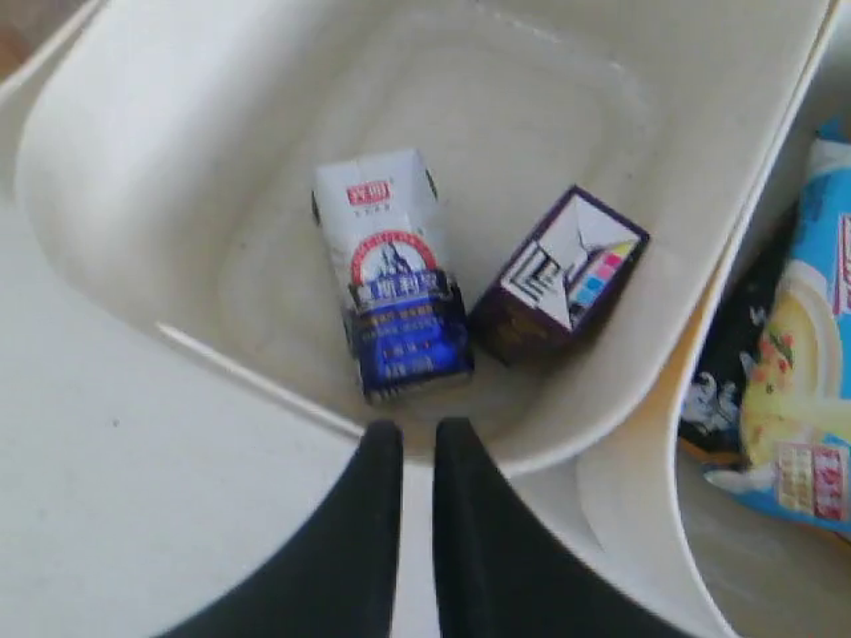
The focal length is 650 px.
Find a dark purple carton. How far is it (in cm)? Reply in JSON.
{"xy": [560, 285], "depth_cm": 21.6}
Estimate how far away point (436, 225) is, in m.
0.27
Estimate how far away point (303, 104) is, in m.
0.31
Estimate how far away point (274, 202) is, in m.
0.31
